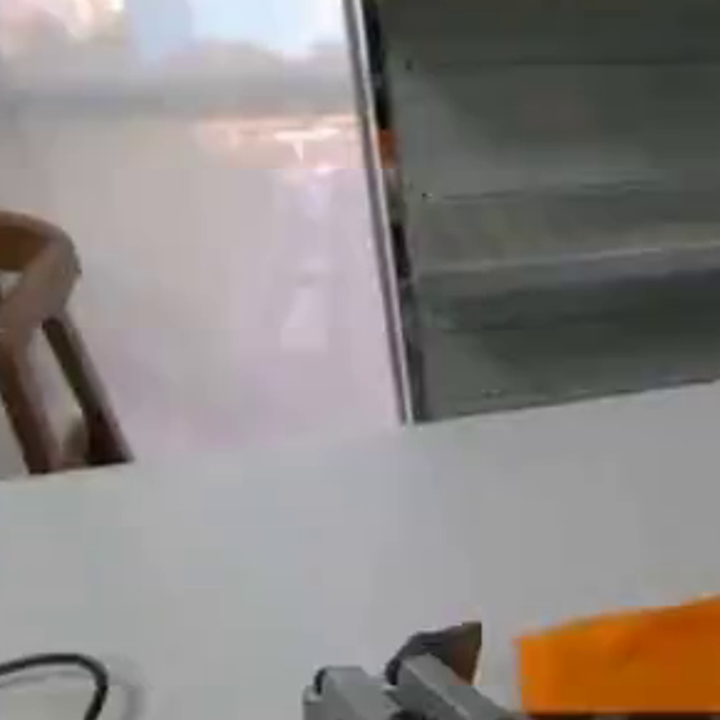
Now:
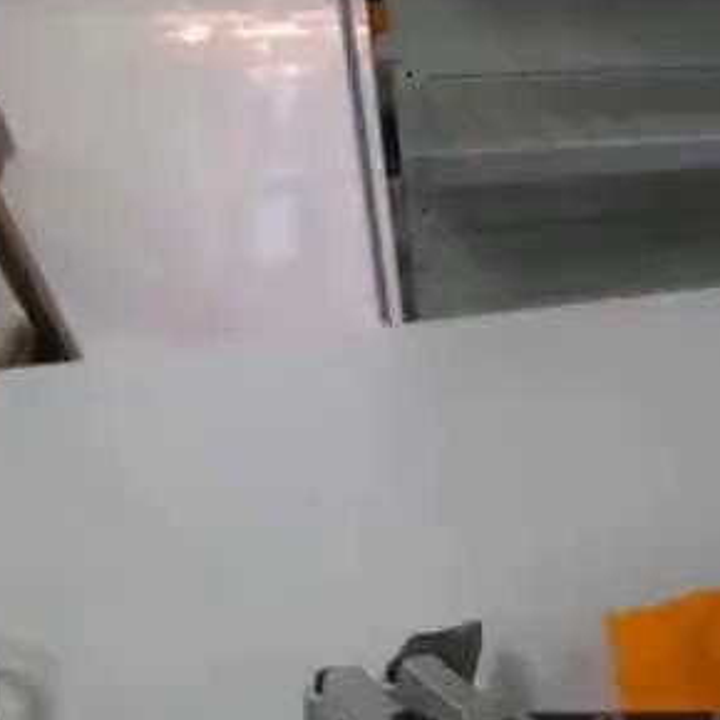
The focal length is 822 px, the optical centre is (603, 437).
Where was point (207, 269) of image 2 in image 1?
[243, 368]
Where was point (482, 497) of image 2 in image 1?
[450, 557]
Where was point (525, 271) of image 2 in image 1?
[530, 365]
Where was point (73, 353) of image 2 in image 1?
[127, 454]
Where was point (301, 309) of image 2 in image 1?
[327, 402]
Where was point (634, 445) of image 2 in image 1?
[569, 517]
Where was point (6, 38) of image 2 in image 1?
[77, 176]
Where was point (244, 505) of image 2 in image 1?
[274, 565]
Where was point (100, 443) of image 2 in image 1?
[168, 522]
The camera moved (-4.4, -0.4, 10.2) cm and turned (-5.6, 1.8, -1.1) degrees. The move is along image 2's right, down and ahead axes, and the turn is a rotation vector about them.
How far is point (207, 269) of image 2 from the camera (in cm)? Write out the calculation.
In image 1: (243, 368)
Lens distortion: small
Without the rotation = (243, 368) rotated by (5.6, -1.8, 1.1) degrees = (209, 277)
Parallax in y = 277 - 269 = 8 px, too small to triangulate
Estimated depth: about 145.0 cm
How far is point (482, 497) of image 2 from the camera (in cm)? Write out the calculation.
In image 1: (450, 557)
Lens distortion: small
Without the rotation = (450, 557) rotated by (5.6, -1.8, 1.1) degrees = (423, 473)
Parallax in x = 423 - 482 = -59 px
Pixels from centre = 423 - 603 = -180 px
Depth = (focal length * move right - pixels from centre * move ahead) / parallax = (822 * (-4.4) - (-180) * 10.2) / (-59) = (-3616.8 - (-1836)) / (-59) = -1780.8 / (-59) = 30.2 cm
